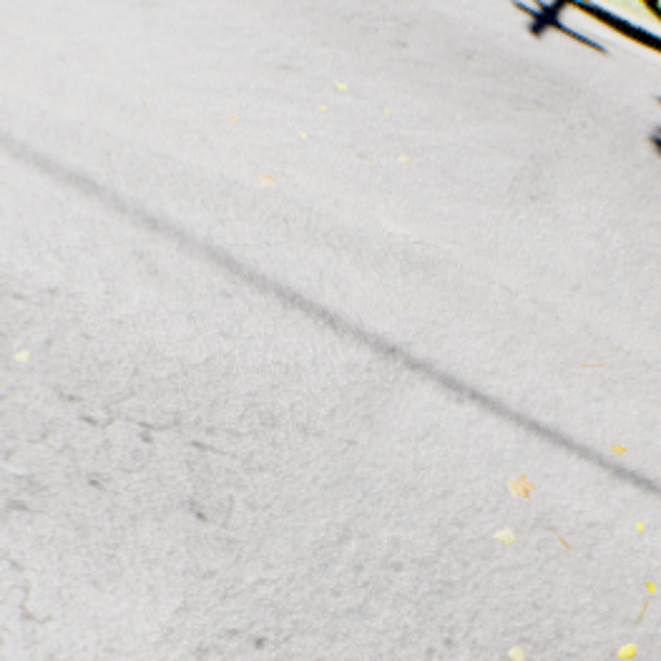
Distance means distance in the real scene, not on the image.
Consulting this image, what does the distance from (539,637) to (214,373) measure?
2.19 m

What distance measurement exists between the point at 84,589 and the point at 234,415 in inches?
47.7

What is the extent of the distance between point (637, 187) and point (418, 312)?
8.52 ft

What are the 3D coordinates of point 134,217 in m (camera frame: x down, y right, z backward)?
(-0.62, -1.17, -5.25)

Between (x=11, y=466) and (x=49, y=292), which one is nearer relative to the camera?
(x=11, y=466)

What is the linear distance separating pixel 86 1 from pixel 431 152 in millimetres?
2866

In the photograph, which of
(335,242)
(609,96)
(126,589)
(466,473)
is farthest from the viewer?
(609,96)

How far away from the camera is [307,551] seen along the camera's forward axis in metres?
3.72

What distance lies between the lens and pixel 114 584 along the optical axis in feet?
11.4

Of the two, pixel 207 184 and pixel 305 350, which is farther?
pixel 207 184

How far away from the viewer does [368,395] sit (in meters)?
4.52

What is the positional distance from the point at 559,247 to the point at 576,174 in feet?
3.26

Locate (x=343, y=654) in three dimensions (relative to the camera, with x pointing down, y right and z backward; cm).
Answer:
(144, 5, -335)

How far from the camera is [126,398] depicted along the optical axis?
4242mm

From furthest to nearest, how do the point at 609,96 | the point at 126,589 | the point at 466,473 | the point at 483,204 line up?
the point at 609,96 → the point at 483,204 → the point at 466,473 → the point at 126,589

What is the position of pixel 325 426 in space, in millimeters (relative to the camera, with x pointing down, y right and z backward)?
(536, -21, -4315)

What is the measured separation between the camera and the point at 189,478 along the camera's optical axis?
12.9 feet

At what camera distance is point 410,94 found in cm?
691

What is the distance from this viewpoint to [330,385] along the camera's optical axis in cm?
453

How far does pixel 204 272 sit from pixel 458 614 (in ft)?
8.35

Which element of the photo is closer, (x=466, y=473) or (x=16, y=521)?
(x=16, y=521)

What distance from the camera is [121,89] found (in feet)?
20.3

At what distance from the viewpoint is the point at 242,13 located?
727cm
